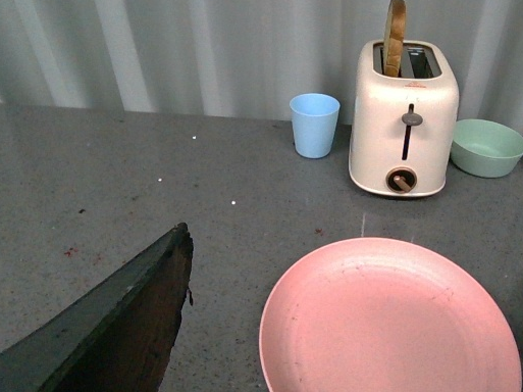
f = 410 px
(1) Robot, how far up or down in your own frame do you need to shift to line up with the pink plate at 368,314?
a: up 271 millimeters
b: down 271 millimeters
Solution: b
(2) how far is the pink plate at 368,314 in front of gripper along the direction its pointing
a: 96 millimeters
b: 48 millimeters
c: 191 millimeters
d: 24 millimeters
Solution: c
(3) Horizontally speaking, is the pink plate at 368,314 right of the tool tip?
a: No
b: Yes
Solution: b
